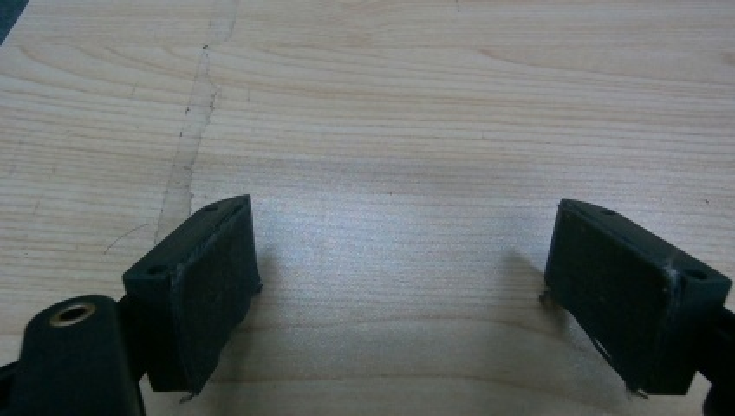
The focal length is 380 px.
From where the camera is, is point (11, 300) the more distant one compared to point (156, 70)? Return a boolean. false
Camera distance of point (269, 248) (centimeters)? 10.9 centimeters
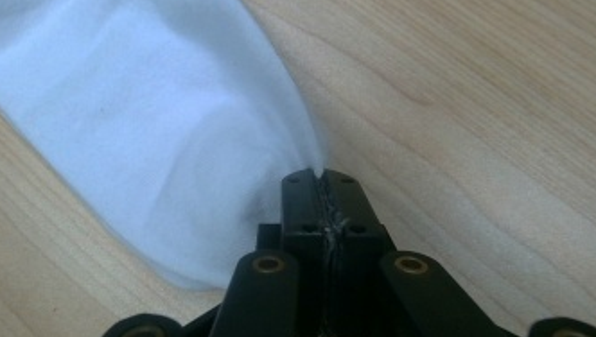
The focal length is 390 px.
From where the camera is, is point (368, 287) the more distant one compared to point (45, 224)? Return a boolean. false
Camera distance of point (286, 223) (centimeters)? 8.0 centimeters
